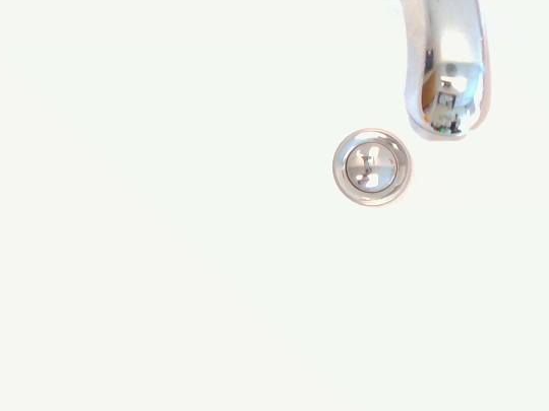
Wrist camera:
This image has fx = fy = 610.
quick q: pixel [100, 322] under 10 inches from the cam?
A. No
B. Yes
A
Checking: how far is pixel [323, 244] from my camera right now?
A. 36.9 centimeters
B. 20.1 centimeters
A
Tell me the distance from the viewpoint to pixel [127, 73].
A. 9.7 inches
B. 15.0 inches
B
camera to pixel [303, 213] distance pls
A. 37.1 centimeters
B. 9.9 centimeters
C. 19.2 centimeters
A
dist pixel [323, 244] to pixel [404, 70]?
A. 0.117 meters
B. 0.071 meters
A
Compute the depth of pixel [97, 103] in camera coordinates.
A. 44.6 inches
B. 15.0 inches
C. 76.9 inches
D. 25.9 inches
B
